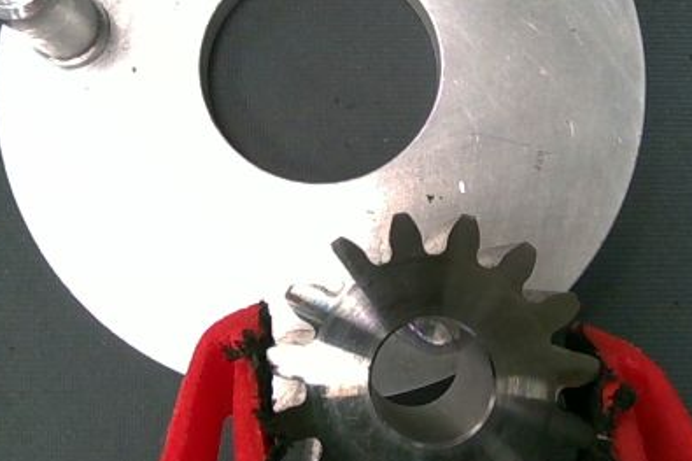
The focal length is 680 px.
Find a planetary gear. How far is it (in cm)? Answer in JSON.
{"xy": [421, 379], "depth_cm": 12.2}
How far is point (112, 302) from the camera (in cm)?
13.1
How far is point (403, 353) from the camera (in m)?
0.121
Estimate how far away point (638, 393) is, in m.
0.080
